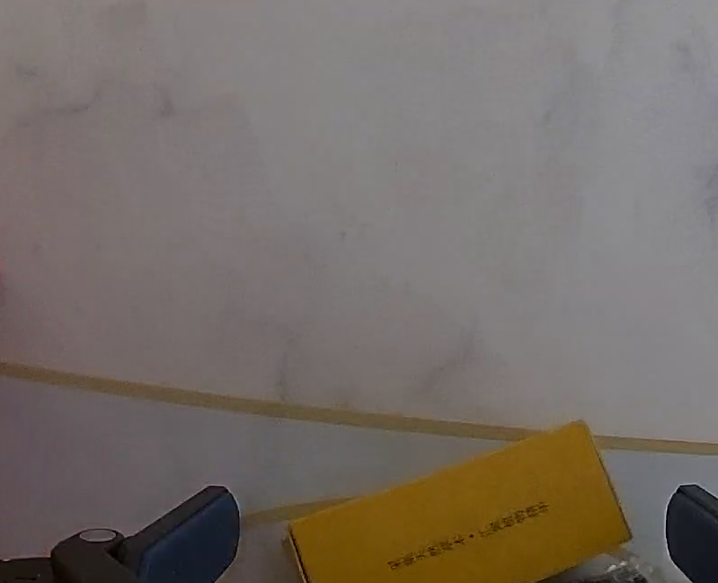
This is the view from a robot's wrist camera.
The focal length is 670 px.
The surface at column 562, row 77 sits 218 millimetres from the camera.
The 3D distance between the surface at column 156, row 26 and the surface at column 161, row 399 comes to 130 millimetres.
Taking depth into account, the surface at column 244, row 562 and the surface at column 562, row 77 are 183 millimetres apart.
In the real scene, the surface at column 101, row 331 and the surface at column 417, row 447 are separated by 88 millimetres, point to point.
Out of the surface at column 500, row 569 and the surface at column 417, row 447, closest to the camera is the surface at column 500, row 569.
The surface at column 156, row 26 is more remote from the camera than the surface at column 244, row 562 by 64 millimetres.
